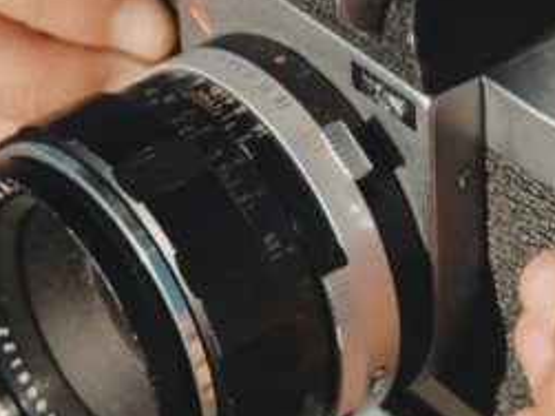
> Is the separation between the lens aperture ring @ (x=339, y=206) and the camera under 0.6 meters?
Yes
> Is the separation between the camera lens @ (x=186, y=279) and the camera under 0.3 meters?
No
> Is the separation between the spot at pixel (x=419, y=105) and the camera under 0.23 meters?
No
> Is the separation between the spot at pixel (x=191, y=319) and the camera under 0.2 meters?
No
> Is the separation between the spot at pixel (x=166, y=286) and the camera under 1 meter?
Yes
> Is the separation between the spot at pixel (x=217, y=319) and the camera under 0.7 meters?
Yes
